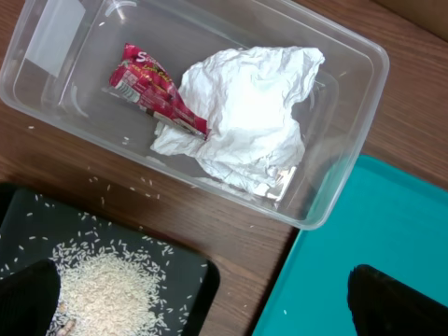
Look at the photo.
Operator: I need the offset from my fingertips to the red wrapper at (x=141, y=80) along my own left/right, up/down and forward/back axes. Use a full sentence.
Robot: The displacement from the fingertips to the red wrapper at (x=141, y=80) in the end-effector frame is 7.4 cm left, 1.0 cm up and 28.2 cm forward.
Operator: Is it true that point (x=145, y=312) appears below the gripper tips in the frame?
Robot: Yes.
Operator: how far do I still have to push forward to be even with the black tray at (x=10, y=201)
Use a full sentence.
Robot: The black tray at (x=10, y=201) lies ahead of the gripper tips, along the gripper axis, by 23.0 cm.
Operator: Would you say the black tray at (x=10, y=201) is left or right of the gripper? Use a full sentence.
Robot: To bring the tool in line with the black tray at (x=10, y=201), nudge it left.
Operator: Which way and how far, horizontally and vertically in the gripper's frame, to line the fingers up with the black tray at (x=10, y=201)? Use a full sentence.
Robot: The sideways and vertical offset from the gripper's axis to the black tray at (x=10, y=201) is 23.0 cm left and 11.8 cm down.
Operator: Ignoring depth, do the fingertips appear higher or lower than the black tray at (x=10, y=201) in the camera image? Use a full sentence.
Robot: In the camera image, the fingertips appear lower than the black tray at (x=10, y=201).
